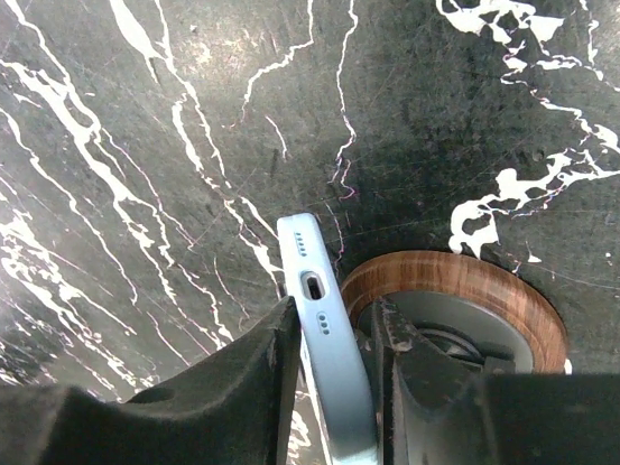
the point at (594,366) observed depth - 176 mm
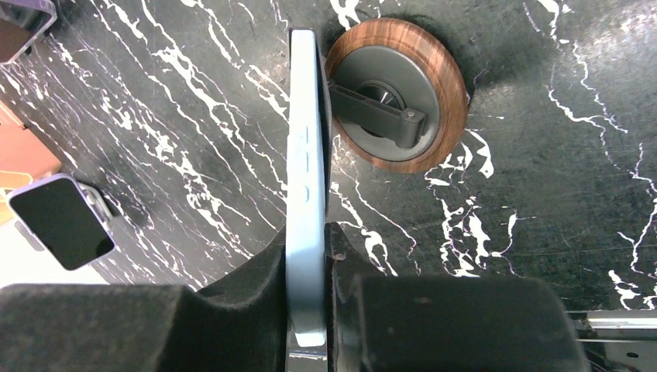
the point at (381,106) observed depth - 182 mm
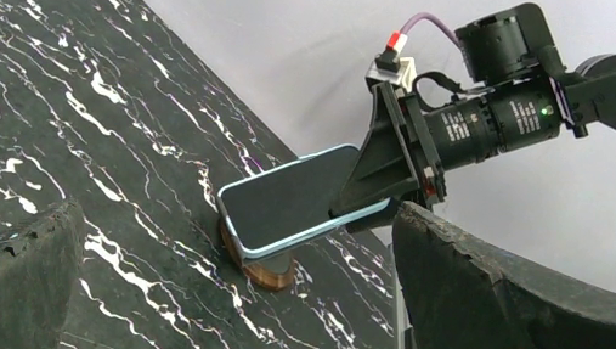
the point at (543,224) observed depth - 800 mm
